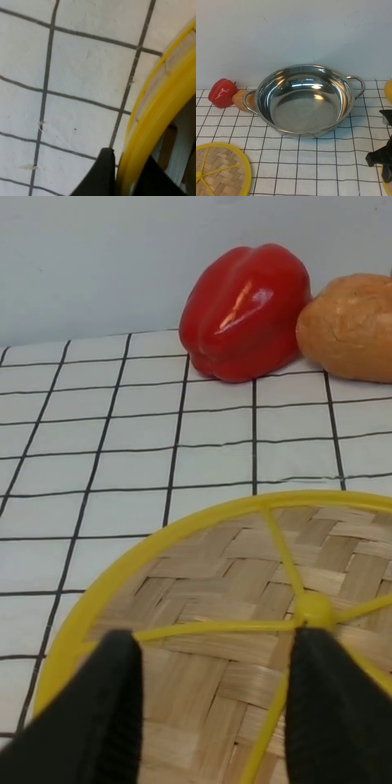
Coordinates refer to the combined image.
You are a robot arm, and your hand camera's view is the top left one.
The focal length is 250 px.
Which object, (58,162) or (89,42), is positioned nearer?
(89,42)

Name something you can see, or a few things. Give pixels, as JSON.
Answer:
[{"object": "steamer", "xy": [180, 65]}]

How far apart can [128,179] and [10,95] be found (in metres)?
0.110

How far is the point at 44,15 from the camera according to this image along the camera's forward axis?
13.8cm

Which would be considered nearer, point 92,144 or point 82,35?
point 82,35

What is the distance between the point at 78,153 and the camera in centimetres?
16.7

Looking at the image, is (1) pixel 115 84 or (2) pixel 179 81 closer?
(2) pixel 179 81

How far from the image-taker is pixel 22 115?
167 mm

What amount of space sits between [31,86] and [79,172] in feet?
0.219

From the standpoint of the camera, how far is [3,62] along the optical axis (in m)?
0.156

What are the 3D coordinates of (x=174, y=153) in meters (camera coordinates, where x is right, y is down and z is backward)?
(0.045, 0.033, -0.141)

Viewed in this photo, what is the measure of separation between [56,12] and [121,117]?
0.228 ft

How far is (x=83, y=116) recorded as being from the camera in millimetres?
155

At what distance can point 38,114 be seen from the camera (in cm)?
16.4

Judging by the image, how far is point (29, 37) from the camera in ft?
0.475

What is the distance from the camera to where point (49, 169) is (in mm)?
177

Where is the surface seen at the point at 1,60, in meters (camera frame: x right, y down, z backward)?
(-0.059, -0.023, -0.157)
